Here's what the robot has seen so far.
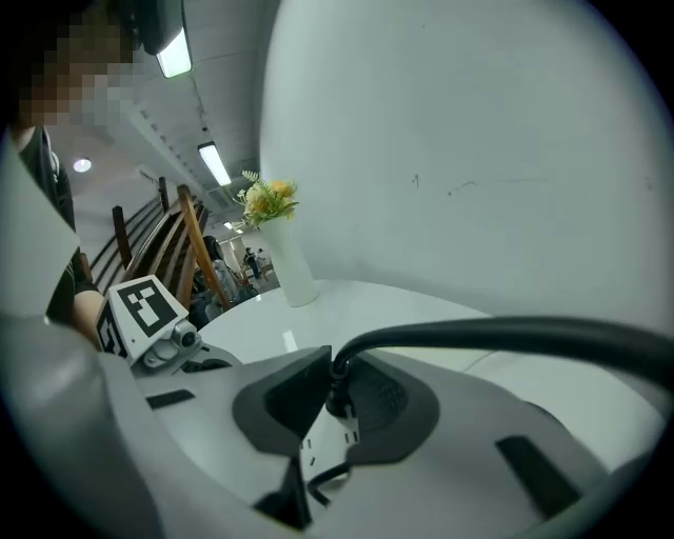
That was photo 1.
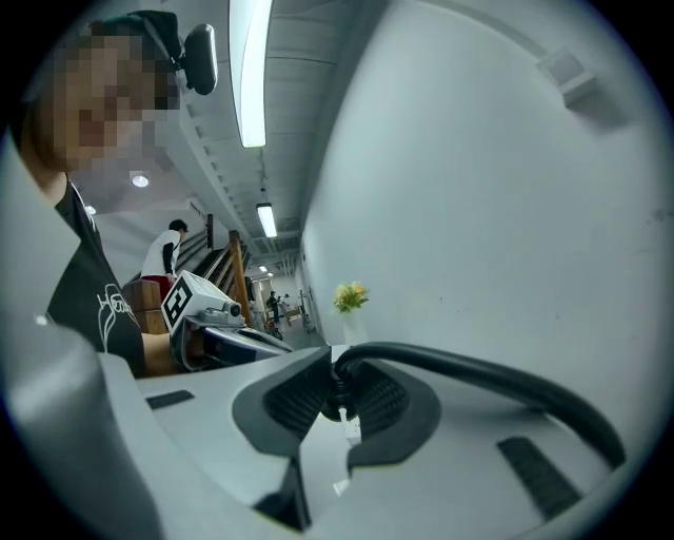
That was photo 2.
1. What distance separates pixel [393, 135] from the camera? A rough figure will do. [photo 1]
0.23 m
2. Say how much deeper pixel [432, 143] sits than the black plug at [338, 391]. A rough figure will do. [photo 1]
0.08 m
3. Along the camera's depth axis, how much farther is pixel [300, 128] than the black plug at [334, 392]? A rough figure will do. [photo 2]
1.12 m
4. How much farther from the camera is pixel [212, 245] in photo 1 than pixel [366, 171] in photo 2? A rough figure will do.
2.15 m
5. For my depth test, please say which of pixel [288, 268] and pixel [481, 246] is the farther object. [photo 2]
Pixel [288, 268]
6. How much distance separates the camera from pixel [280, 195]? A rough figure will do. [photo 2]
2.28 m
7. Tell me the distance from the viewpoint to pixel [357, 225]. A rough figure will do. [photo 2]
0.93 m
